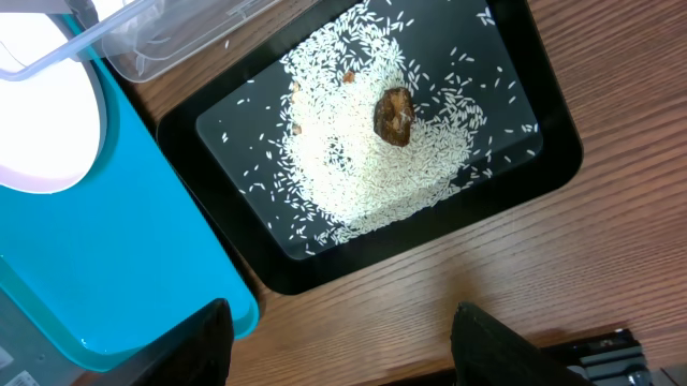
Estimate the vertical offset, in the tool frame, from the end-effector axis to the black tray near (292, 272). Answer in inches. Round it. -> 6 in down
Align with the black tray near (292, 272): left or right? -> left
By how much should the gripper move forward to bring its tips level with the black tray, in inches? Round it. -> 8 in
